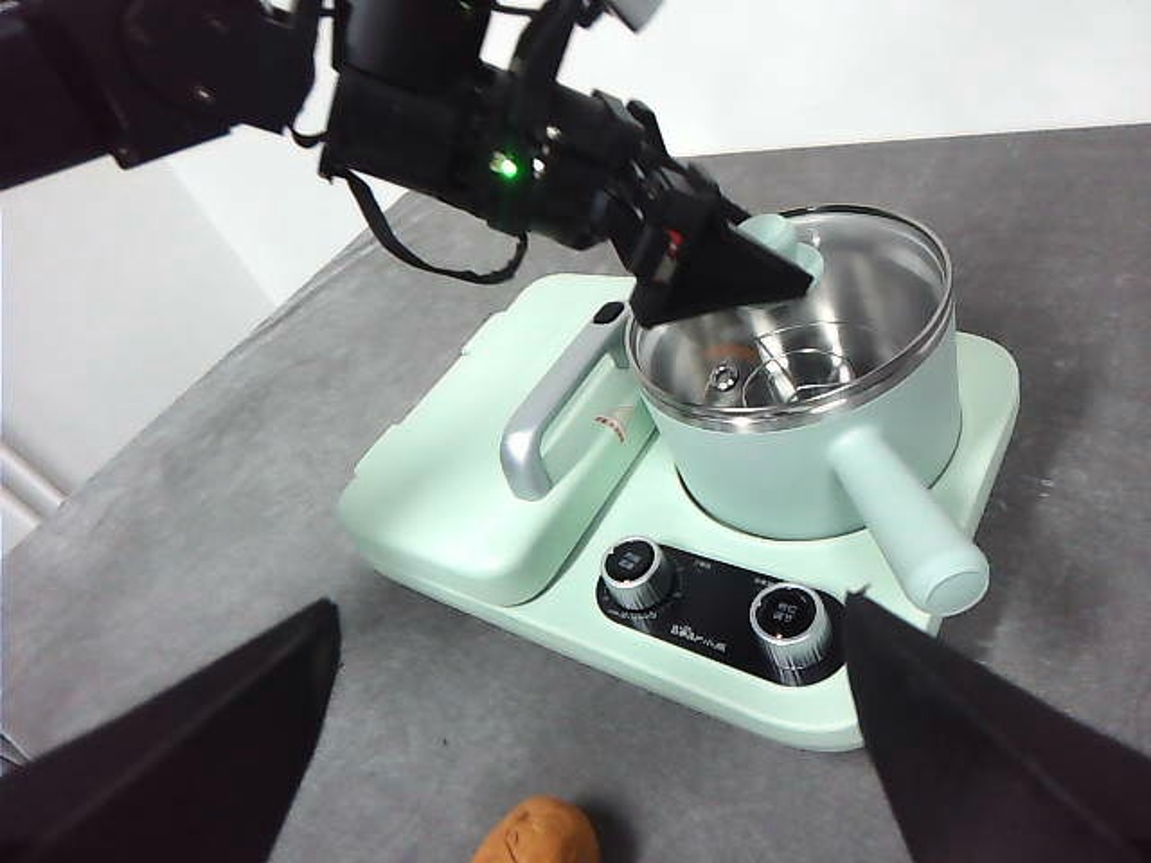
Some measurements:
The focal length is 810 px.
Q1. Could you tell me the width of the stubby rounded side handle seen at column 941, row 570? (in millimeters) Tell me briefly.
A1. 27 millimeters

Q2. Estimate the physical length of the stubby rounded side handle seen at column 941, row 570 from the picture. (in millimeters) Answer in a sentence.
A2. I'd say 86 millimeters.

